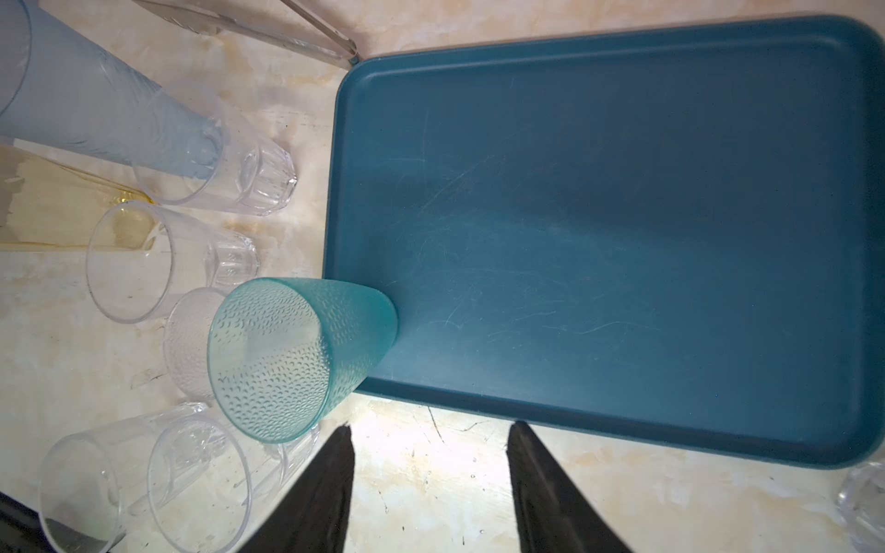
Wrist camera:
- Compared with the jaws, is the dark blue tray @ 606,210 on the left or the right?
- right
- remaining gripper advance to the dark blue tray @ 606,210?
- 166 mm
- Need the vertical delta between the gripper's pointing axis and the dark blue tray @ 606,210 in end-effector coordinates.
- 19 mm up
